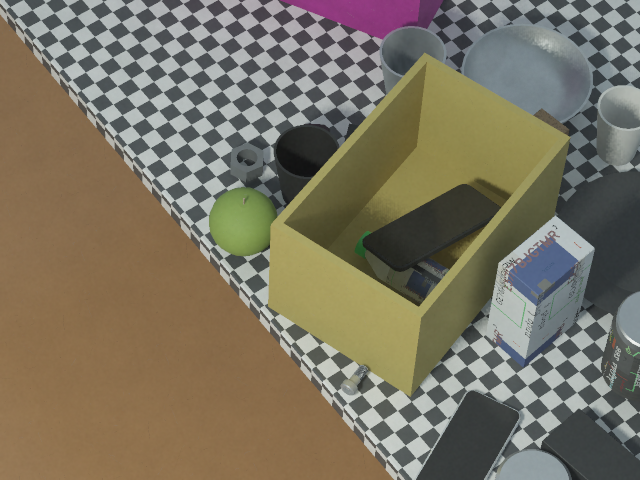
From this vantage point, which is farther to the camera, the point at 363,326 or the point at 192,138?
the point at 192,138

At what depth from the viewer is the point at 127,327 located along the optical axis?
3490 mm

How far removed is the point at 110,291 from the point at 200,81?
67.0 centimetres

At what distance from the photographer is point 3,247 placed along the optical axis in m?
3.559

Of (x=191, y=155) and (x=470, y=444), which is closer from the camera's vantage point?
(x=470, y=444)

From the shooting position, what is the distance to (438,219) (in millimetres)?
2758

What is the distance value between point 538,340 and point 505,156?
0.230 m

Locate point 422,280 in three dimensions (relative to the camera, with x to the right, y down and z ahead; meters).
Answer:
(0.117, 0.046, 2.723)

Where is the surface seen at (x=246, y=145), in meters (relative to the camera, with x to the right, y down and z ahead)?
(-0.088, -0.113, 2.855)

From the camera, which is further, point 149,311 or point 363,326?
point 149,311

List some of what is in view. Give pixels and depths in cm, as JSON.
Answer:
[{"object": "cup", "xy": [618, 124], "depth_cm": 289.1}]

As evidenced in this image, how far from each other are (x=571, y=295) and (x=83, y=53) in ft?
2.297

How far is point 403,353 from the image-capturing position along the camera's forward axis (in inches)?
103.69

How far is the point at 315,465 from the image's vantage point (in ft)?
11.071

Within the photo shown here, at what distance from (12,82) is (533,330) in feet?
4.384

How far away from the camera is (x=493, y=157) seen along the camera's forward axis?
279.9 cm

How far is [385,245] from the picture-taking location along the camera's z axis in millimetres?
2731

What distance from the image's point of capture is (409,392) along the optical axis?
8.823 feet
